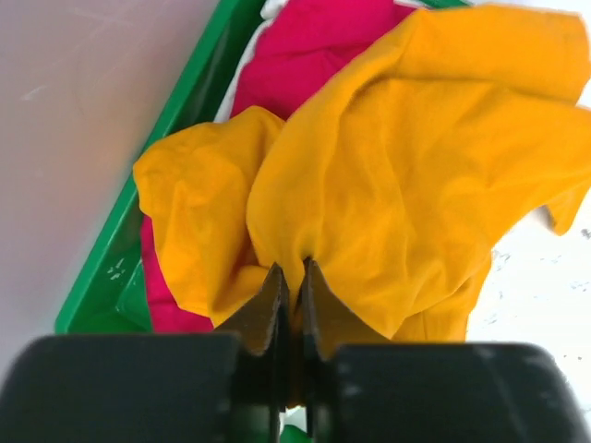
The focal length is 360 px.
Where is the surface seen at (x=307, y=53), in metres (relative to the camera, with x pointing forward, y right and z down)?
(0.252, 0.004, -0.118)

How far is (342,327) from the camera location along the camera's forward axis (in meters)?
0.08

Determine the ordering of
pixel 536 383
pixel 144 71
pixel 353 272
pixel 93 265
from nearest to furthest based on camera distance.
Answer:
pixel 536 383
pixel 353 272
pixel 144 71
pixel 93 265

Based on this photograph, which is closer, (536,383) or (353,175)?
(536,383)

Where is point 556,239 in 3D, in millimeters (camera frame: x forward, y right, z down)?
(311, 222, 14)

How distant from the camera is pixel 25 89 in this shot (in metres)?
0.16

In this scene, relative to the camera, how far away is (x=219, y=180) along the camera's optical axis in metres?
0.21

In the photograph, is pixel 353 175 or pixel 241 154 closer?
pixel 353 175

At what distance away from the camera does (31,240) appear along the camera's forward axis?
20.9cm

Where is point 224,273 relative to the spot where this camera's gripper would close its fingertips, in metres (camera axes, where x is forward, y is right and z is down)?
(0.043, -0.039, 0.008)

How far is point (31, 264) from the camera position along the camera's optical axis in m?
0.22

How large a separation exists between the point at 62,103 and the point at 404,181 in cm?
18.1

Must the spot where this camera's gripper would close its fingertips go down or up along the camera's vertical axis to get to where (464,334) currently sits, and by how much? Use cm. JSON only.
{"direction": "down", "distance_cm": 6.2}

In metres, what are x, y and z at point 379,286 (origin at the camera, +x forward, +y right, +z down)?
(0.174, 0.038, 0.030)

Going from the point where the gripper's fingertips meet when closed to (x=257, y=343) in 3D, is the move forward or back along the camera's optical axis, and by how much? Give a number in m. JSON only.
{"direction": "back", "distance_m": 0.081}

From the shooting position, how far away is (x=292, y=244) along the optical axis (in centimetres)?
13.9

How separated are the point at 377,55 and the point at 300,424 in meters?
0.29

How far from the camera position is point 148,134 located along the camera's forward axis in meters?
0.26

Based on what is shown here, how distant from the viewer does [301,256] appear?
0.14m

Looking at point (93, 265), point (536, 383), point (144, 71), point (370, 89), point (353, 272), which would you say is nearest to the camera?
point (536, 383)

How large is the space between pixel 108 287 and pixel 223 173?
0.559 feet

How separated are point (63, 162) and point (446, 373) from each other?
0.23 meters

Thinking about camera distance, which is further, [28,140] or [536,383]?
[28,140]

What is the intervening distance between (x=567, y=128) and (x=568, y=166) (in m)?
0.02

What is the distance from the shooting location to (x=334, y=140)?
0.17 m

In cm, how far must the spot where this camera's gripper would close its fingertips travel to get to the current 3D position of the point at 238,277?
5.7
